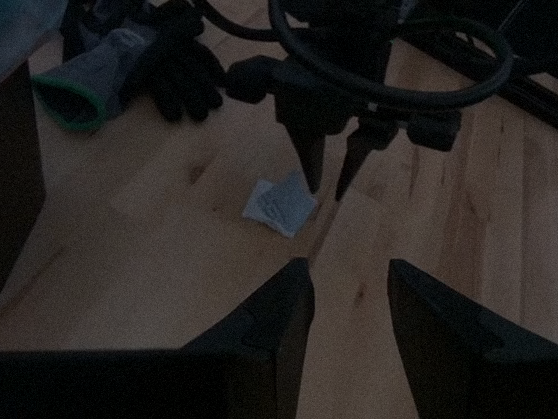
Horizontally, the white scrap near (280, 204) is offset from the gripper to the left.
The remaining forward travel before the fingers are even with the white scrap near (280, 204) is 245 millimeters.
